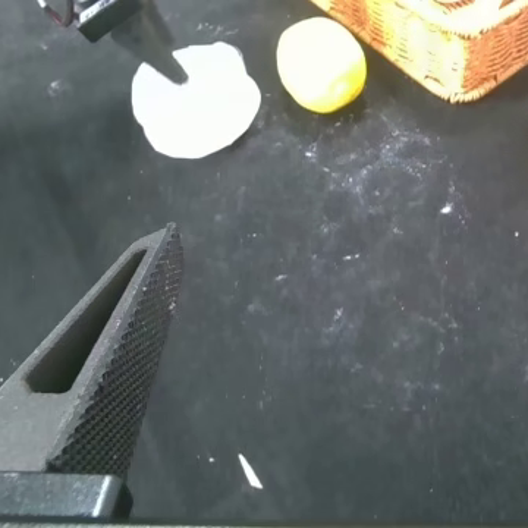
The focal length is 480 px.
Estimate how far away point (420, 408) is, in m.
0.276
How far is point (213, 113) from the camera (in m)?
0.398
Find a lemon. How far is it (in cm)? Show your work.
Position in the image: (320, 56)
Edges: (284, 83), (358, 45)
Span in pixels = sqrt((358 - 284)^2 + (83 - 45)^2) = 83 px
True span ≈ 6.4 cm
Distance from the camera = focal length * true span / span in pixels = 480 * 6.4 / 83 = 37.0 cm
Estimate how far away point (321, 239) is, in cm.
33.9
